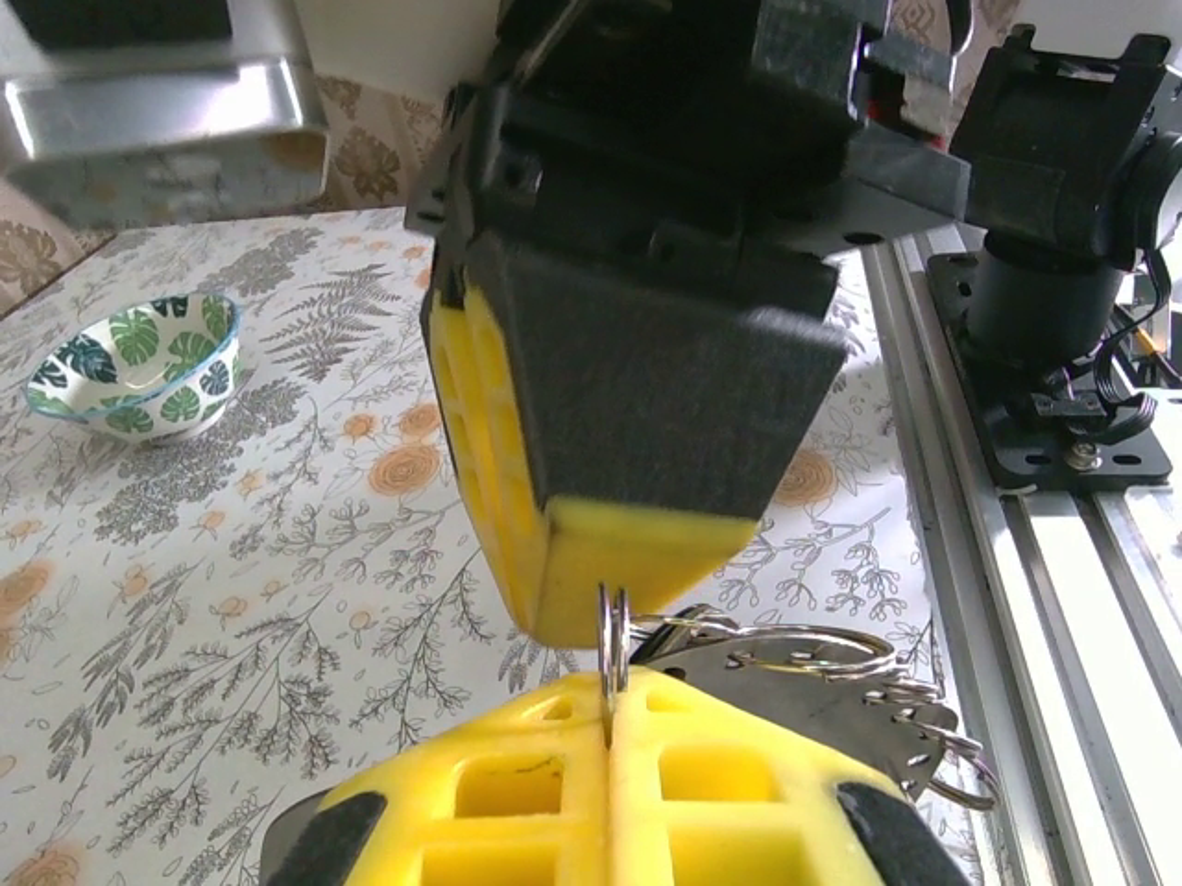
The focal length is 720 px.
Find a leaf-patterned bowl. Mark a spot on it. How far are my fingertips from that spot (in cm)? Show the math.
Where the fingertips would meet: pixel (611, 707), depth ≈ 9.4 cm
Leaf-patterned bowl: pixel (139, 360), depth ≈ 46.7 cm
Ahead = object depth − fingertip depth = 46.7 − 9.4 = 37.3 cm
Right of the fingertips ≈ -30.2 cm
Down from the fingertips ≈ -8.9 cm
Distance = √(ahead² + right² + down²) = √(37.3² + (-30.2)² + (-8.9)²) = 48.8 cm
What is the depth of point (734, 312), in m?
0.104
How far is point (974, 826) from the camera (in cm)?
22.3
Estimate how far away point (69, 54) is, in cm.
8.3
